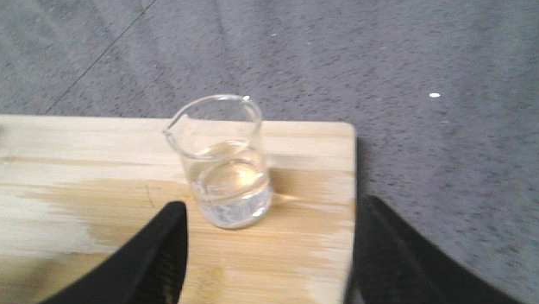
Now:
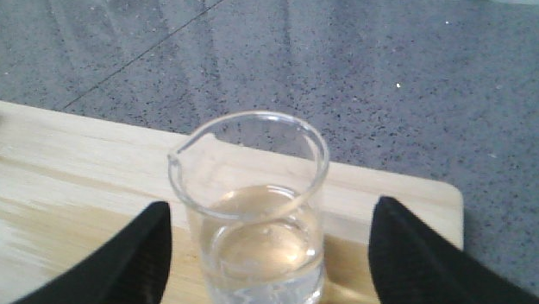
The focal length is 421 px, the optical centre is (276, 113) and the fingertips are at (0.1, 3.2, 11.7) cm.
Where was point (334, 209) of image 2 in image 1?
[273, 151]
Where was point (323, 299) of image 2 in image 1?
[273, 203]
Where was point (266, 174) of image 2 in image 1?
[225, 134]
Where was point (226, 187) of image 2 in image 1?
[202, 146]
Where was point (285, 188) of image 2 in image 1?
[238, 140]
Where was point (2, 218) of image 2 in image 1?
[37, 198]
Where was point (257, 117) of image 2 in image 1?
[214, 99]
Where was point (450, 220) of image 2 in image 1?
[347, 145]
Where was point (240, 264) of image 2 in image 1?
[219, 188]
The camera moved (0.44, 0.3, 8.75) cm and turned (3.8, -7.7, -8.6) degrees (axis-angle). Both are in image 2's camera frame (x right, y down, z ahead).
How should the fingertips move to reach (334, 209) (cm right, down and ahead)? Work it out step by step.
In image 1: (273, 151)
Lens distortion: small
Corrected for the turn = (273, 151) rotated by (-3.8, 7.7, 8.6) degrees = (322, 183)
Disparity in y = 183 - 209 = -26 px
Pixels from centre = 183 - 113 = 70 px
Depth = (focal length * move down - pixels from centre * move ahead) / disparity = (421 * 0.3 - 70 * 8.75) / (-26) = (126.3 - 612.5) / (-26) = -486.2 / (-26) = 18.7 cm
Right of the camera = (x - centre x) * depth / focal length = (334 - 276) * 18.7 / 421 = 2.6 cm
Down from the camera = (y - centre y) * depth / focal length = (209 - 113) * 18.7 / 421 = 4.3 cm
From the fingertips = (right, down, depth) - fingertips = (2.6, 4.3, 18.7) - (0.1, 3.2, 11.7) = (2.5, 1.1, 7.0) cm
Would closing now pinch that exact spot? no
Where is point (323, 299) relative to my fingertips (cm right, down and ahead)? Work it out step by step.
In image 1: (273, 203)
Lens distortion: small
Corrected for the turn = (273, 203) rotated by (-3.8, 7.7, 8.6) degrees = (314, 236)
Disparity in y = 236 - 299 = -63 px
Pixels from centre = 236 - 113 = 123 px
Depth = (focal length * move down - pixels from centre * move ahead) / disparity = (421 * 0.3 - 123 * 8.75) / (-63) = (126.3 - 1076.25) / (-63) = -949.95 / (-63) = 15.1 cm
Right of the camera = (x - centre x) * depth / focal length = (323 - 276) * 15.1 / 421 = 1.7 cm
Down from the camera = (y - centre y) * depth / focal length = (299 - 113) * 15.1 / 421 = 6.7 cm
From the fingertips = (right, down, depth) - fingertips = (1.7, 6.7, 15.1) - (0.1, 3.2, 11.7) = (1.6, 3.5, 3.4) cm
Would closing now pinch that exact spot? no
